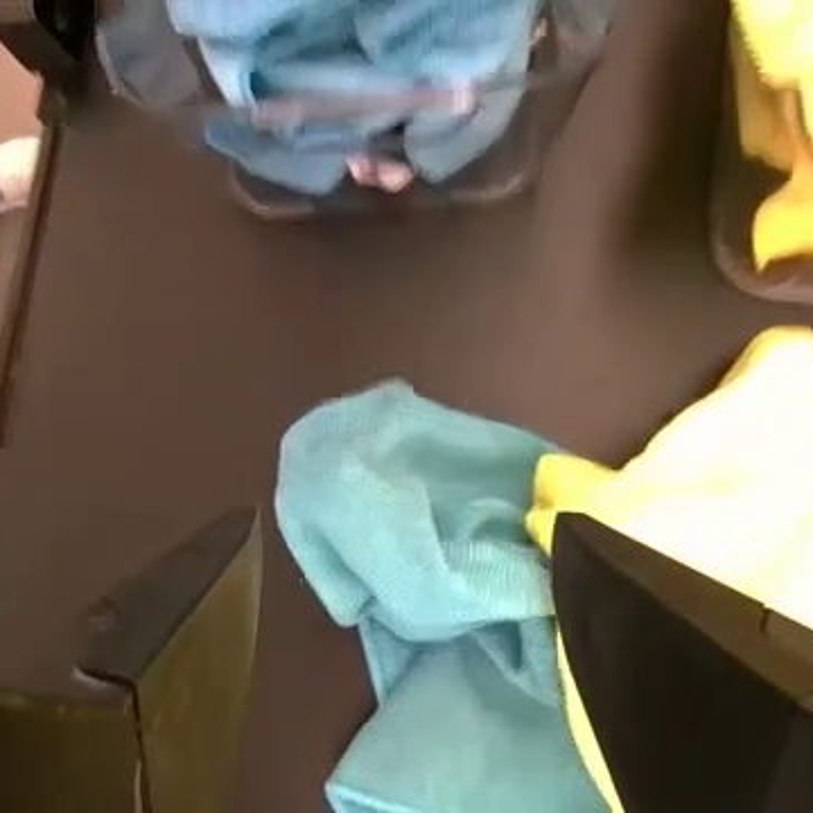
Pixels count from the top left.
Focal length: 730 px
How much more must the gripper move forward for its fingers to be level with the yellow towel seen at (750, 509)? In cm, please. Roughly is fine. Return JSON.
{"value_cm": 9}

Does the yellow towel seen at (750, 509) lie left or right of the jaws? Return JSON.
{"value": "right"}

Is the loose teal towel seen at (407, 543) less than 5 centimeters from the gripper's fingertips? Return JSON.
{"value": false}

